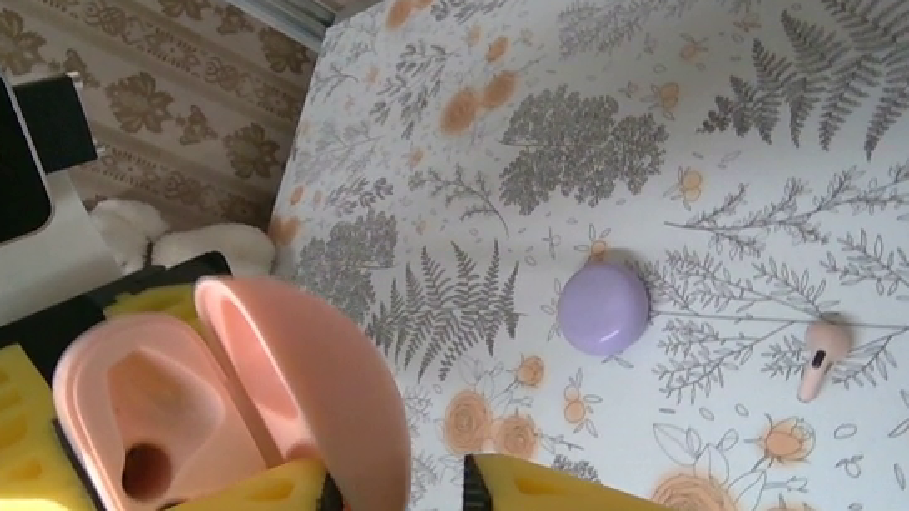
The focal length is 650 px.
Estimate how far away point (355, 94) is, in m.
0.65
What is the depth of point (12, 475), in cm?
9.1
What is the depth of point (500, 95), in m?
0.48
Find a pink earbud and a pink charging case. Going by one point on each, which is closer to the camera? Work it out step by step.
Pink earbud: at (826, 338), depth ≈ 26.1 cm
Pink charging case: at (175, 413), depth ≈ 9.1 cm
Comparison: 9.1 < 26.1
Answer: pink charging case
